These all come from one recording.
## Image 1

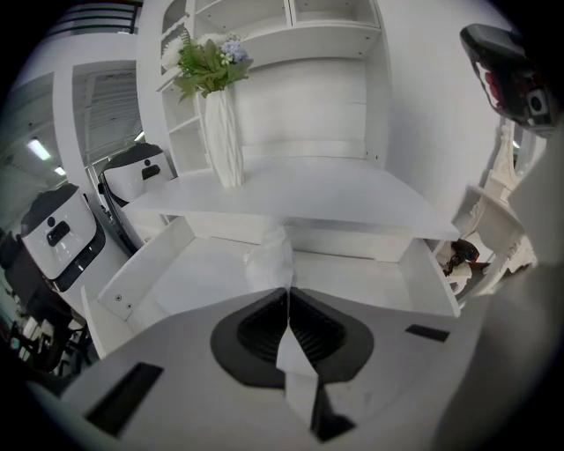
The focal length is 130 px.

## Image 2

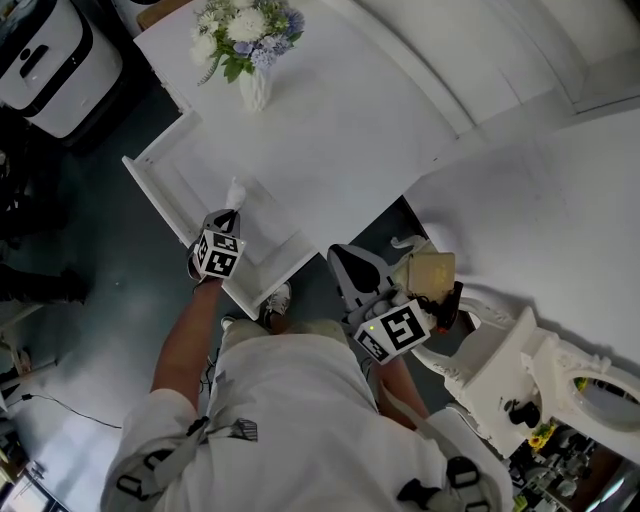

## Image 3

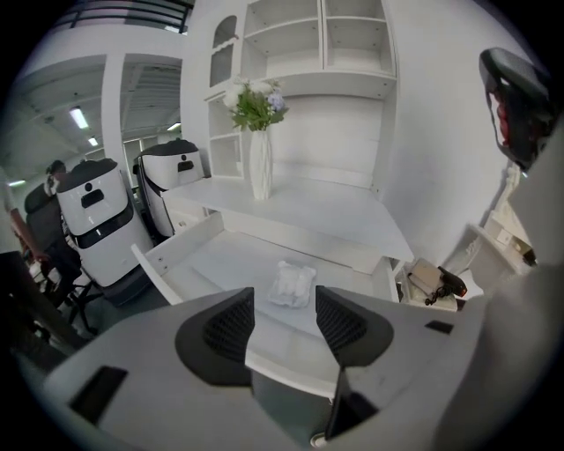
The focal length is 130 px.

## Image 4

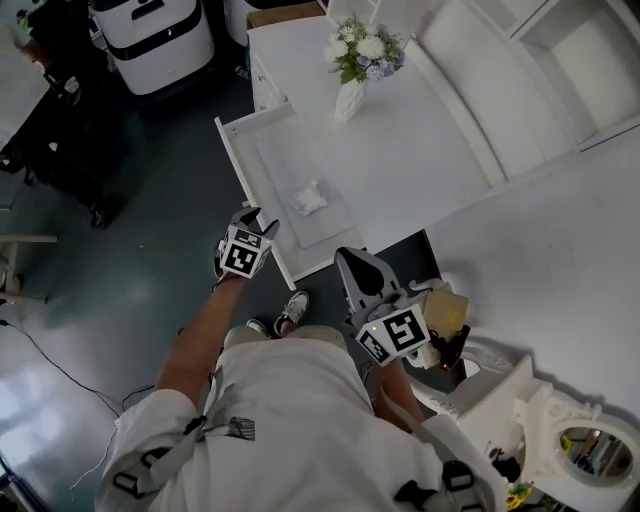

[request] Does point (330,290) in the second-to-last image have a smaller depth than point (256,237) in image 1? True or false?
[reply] True
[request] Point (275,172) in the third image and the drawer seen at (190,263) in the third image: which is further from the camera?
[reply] point (275,172) in the third image
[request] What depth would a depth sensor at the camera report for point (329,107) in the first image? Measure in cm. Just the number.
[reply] 49.9
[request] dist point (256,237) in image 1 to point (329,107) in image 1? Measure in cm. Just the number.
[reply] 69.0
